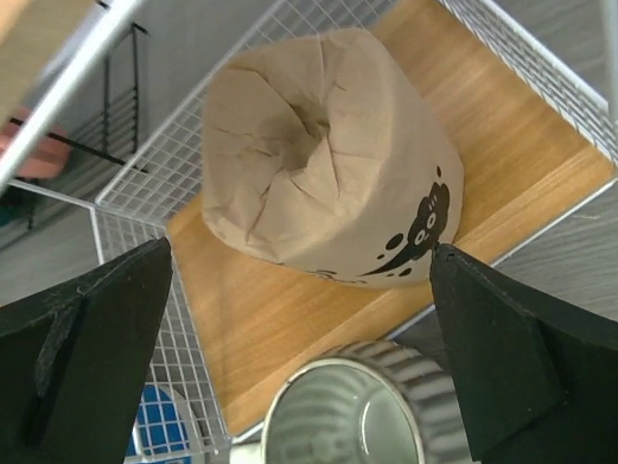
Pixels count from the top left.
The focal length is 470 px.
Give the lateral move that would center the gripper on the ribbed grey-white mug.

4.0cm to the right.

